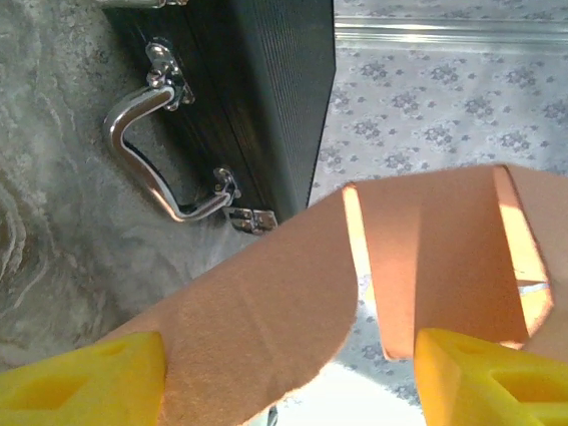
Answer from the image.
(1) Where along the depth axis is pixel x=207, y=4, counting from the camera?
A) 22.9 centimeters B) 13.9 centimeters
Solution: B) 13.9 centimeters
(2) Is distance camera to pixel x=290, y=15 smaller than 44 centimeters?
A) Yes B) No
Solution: A) Yes
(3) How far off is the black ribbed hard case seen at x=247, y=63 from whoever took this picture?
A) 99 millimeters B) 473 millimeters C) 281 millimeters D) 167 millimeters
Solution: D) 167 millimeters
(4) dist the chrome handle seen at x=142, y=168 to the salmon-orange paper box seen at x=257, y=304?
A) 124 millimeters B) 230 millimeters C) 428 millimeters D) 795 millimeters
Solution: A) 124 millimeters
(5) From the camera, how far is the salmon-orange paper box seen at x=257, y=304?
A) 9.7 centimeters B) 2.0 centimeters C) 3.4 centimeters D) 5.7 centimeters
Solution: A) 9.7 centimeters
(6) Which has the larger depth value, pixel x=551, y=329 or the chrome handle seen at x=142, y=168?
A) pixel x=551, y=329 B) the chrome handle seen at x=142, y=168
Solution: B) the chrome handle seen at x=142, y=168
